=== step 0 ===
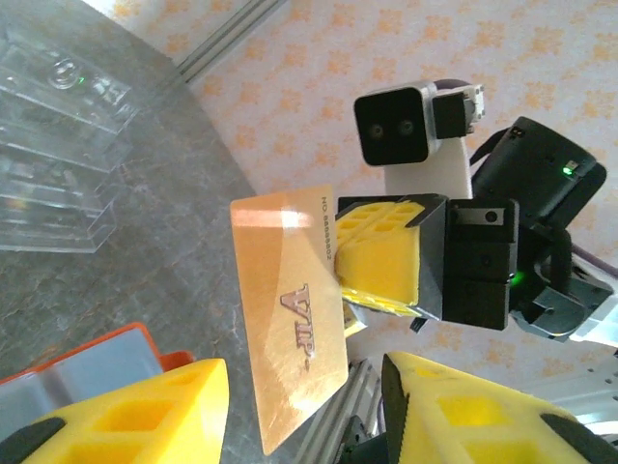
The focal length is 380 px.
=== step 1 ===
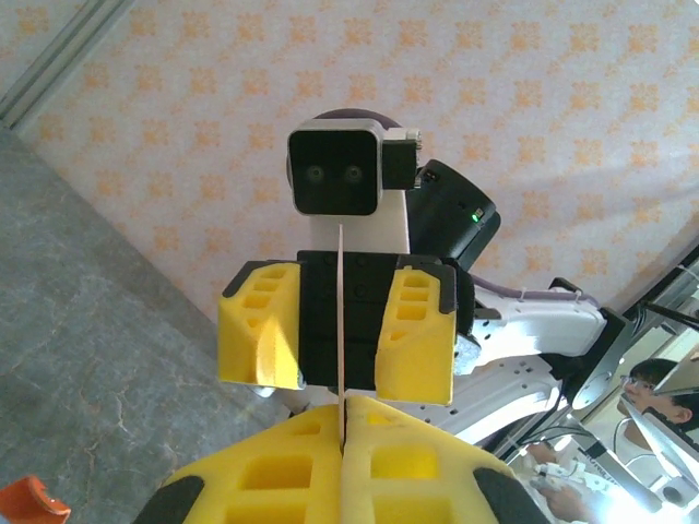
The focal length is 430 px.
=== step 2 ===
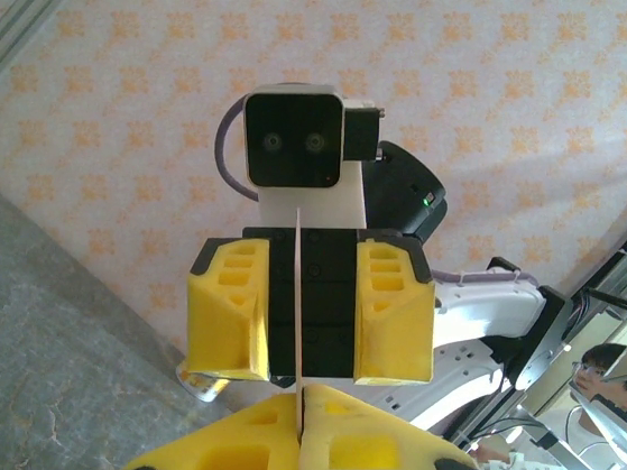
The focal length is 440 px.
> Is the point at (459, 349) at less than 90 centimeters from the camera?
Yes
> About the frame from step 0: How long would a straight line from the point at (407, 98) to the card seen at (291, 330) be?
Roughly 14 centimeters
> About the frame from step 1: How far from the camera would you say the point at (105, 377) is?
Roughly 42 centimeters
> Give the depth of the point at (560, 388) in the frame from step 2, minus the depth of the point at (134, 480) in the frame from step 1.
41 centimeters
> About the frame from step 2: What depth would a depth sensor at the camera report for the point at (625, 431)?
Roughly 59 centimeters
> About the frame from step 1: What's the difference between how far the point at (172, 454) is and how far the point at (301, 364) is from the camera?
Roughly 20 centimeters
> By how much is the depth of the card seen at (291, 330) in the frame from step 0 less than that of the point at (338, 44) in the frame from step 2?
62 centimeters
